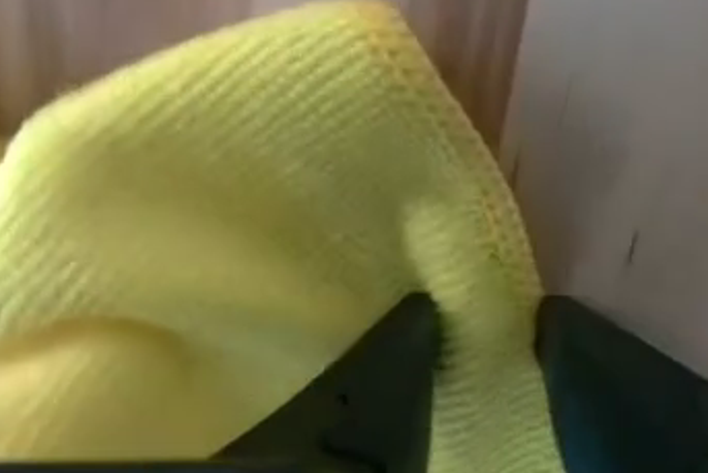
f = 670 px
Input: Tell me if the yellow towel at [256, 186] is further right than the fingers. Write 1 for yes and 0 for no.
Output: 0
